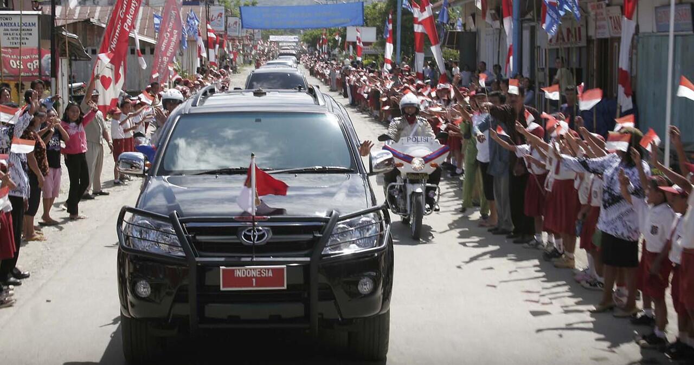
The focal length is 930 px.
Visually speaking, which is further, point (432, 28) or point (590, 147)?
point (432, 28)

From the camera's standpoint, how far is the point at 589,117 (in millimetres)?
18125

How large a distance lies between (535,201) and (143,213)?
5.83 metres

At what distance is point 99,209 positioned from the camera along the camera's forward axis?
1418 centimetres

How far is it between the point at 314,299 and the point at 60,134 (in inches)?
299

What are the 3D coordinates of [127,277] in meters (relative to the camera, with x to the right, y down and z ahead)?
(-1.45, 0.63, 6.13)

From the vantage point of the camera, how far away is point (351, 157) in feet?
24.3

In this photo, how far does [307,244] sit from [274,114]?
1956mm

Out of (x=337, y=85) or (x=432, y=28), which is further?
(x=337, y=85)

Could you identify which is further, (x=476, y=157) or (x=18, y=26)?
(x=18, y=26)

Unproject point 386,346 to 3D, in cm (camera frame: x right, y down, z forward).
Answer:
(28, 117, 662)

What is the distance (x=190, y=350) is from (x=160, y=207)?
1.30m

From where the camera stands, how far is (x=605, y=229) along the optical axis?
7816 mm

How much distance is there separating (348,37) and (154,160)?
190ft

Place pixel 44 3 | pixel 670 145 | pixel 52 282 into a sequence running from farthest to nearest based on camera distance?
pixel 44 3 → pixel 670 145 → pixel 52 282

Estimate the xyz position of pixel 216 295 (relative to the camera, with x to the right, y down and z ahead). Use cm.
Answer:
(-83, 72, 593)

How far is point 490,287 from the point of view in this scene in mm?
9047

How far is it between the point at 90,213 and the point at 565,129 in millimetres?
7495

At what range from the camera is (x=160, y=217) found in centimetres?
611

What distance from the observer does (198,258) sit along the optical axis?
5914 millimetres

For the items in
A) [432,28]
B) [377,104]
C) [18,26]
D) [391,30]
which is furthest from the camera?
[391,30]

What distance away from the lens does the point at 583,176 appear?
9.05m

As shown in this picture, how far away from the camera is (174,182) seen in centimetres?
692
